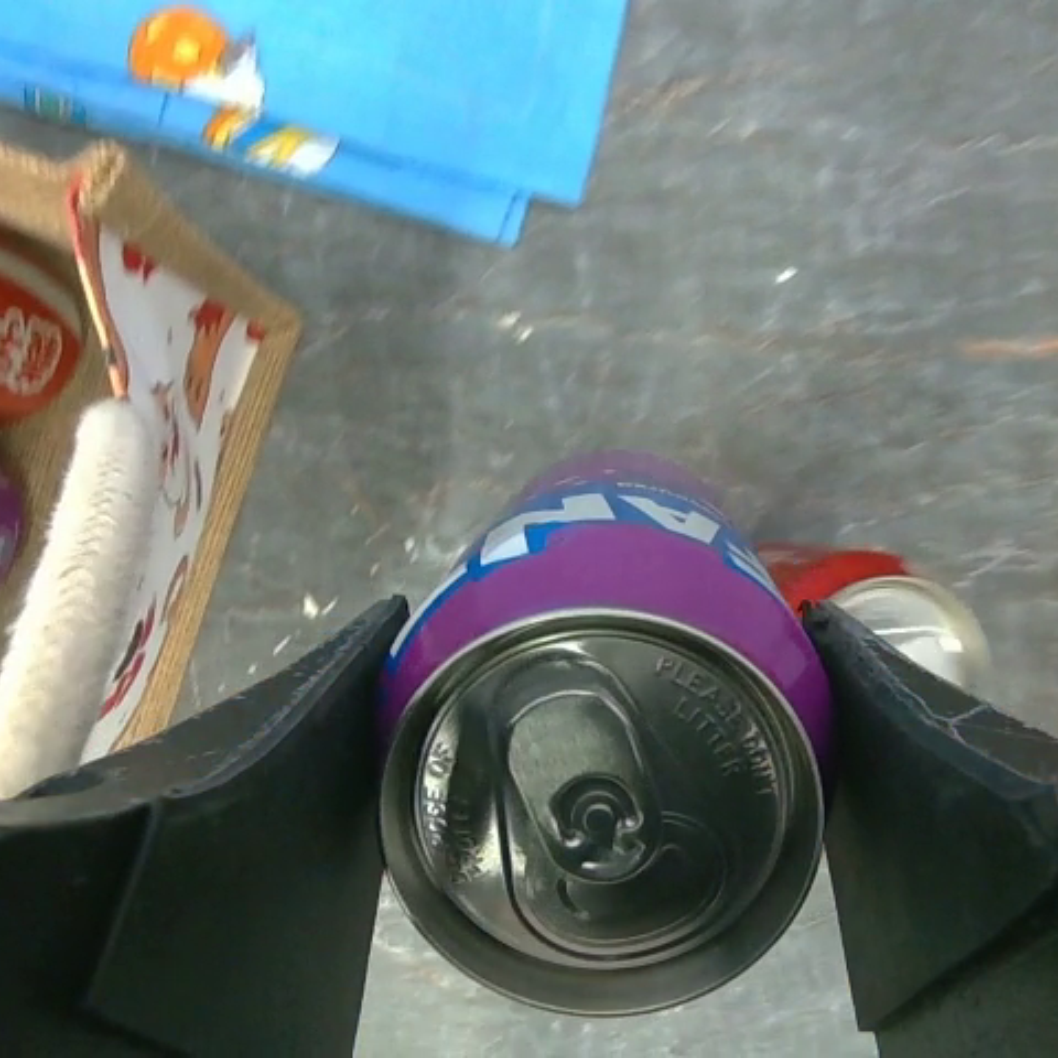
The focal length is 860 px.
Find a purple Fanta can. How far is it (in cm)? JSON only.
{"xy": [609, 706], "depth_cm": 9.9}
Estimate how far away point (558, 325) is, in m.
0.325
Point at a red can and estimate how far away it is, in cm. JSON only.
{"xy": [869, 585], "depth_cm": 22.8}
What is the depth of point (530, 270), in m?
0.323
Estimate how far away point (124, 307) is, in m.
0.184
